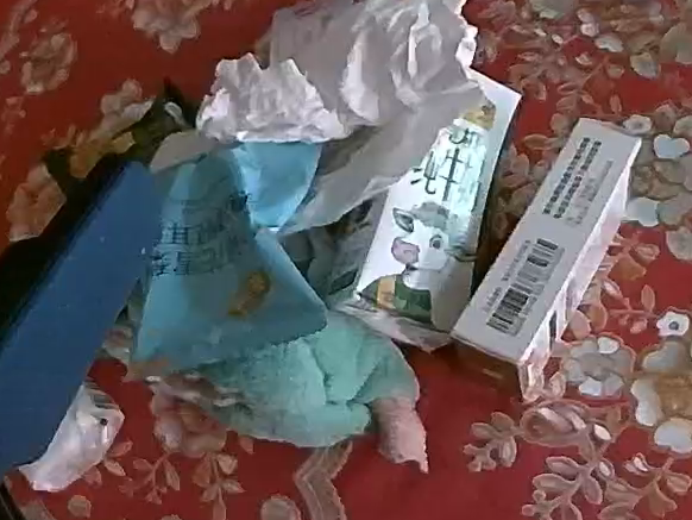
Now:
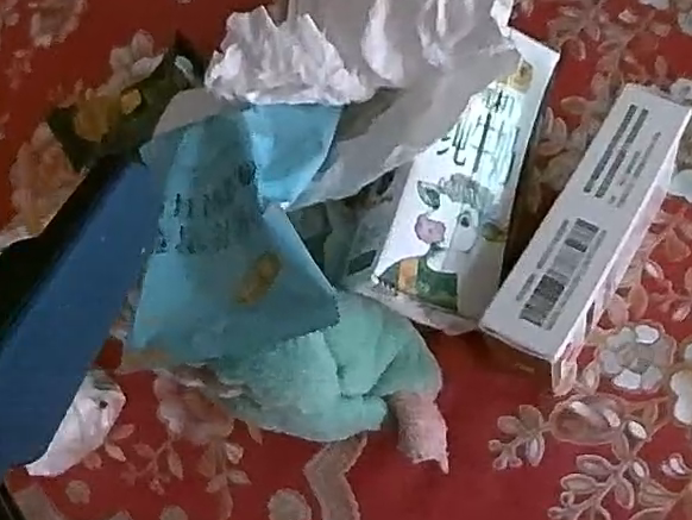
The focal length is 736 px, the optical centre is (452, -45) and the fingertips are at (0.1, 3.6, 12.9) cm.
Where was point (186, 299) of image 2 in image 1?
[182, 314]
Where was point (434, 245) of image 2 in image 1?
[409, 265]
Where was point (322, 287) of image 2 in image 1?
[309, 296]
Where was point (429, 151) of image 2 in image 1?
[403, 181]
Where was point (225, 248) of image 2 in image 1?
[219, 268]
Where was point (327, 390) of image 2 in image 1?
[314, 397]
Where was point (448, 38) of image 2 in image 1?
[418, 79]
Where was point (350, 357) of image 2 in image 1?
[334, 367]
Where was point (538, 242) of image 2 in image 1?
[502, 259]
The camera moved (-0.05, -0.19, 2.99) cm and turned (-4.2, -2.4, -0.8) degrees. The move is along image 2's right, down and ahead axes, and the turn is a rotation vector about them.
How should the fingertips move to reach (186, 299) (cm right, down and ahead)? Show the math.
In image 1: (182, 314)
Lens distortion: too large to triangulate
Depth by eye ≈ 20.2 cm
Right of the camera ≈ -8.4 cm
Down from the camera ≈ 10.8 cm
Offset = (right, down, depth) - fingertips = (-8.4, 10.8, 20.2) - (0.1, 3.6, 12.9) = (-8.5, 7.2, 7.3) cm
If I closed now, would that point be between the fingertips? no
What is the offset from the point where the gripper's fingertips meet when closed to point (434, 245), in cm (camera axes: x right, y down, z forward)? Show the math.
In image 1: (409, 265)
Lens distortion: too large to triangulate
Depth by eye ≈ 23.0 cm
Right of the camera ≈ -0.6 cm
Down from the camera ≈ 9.6 cm
Offset = (right, down, depth) - fingertips = (-0.6, 9.6, 23.0) - (0.1, 3.6, 12.9) = (-0.7, 6.0, 10.1) cm
If I closed now, would that point be between the fingertips? no
